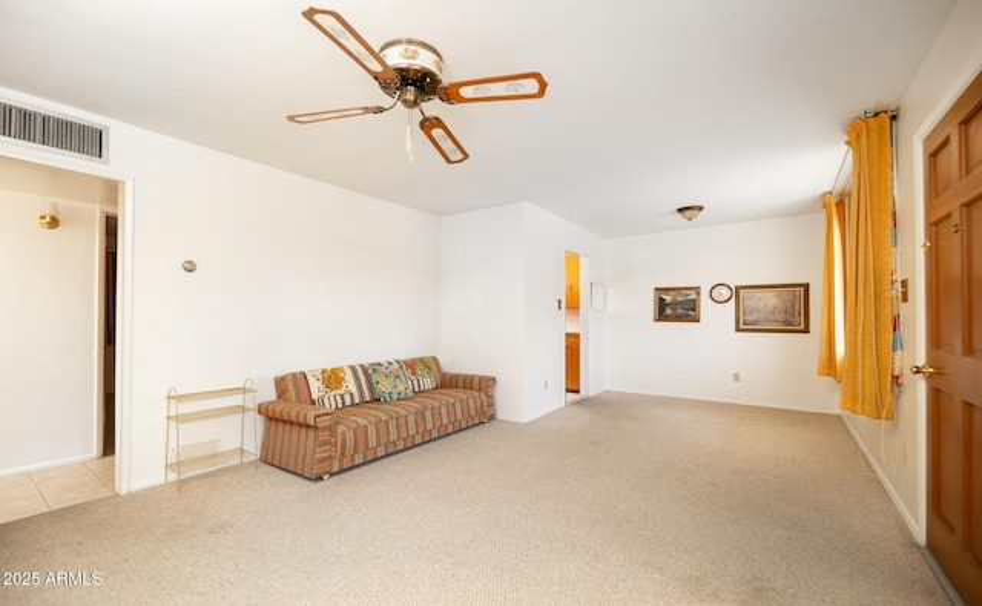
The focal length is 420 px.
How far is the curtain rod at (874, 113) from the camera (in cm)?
276.0
